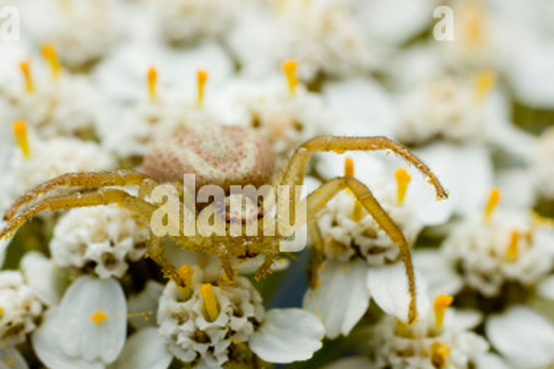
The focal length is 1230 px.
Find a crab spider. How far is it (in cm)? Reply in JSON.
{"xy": [220, 172], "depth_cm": 3.2}
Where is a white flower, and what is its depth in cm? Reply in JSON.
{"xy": [369, 251], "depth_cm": 3.2}
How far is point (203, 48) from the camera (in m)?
0.040
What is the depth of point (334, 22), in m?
0.039
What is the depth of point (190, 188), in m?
0.032
